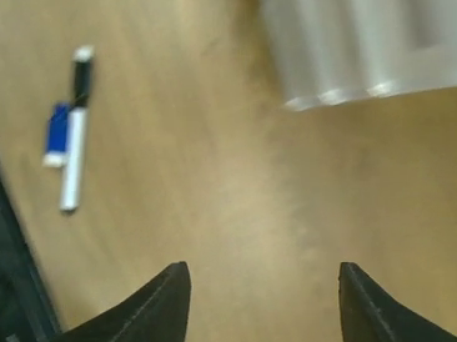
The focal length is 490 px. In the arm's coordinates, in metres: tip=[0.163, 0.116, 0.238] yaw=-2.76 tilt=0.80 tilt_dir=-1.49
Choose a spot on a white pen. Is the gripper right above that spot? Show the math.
White pen: pixel (78, 116)
Going straight down, the gripper lands at: (184, 203)
Offset right in the picture: about -0.069 m
Offset up in the picture: about 0.062 m
Picture right, in the arm's axes = (cos(yaw), sin(yaw)) = (cos(-2.76), sin(-2.76)) = (-0.928, -0.372)
Picture up, in the arm's axes = (-sin(yaw), cos(yaw)) = (0.372, -0.928)
Move = offset right * picture right + offset up * picture up = -0.069 * (-0.928, -0.372) + 0.062 * (0.372, -0.928) = (0.087, -0.032) m
New position = tip + move = (0.163, 0.116) + (0.087, -0.032) = (0.250, 0.084) m
Distance to move = sqrt(0.087^2 + (-0.032)^2) = 0.093 m
Lined up (within 0.02 m)? 0.093 >= 0.02, so no
